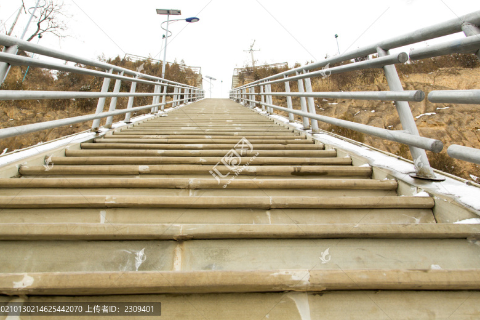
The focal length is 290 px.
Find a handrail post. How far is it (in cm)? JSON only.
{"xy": [407, 121], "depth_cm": 246.1}
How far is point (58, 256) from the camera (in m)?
1.826
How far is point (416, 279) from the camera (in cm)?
158.2
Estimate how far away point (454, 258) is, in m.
1.825
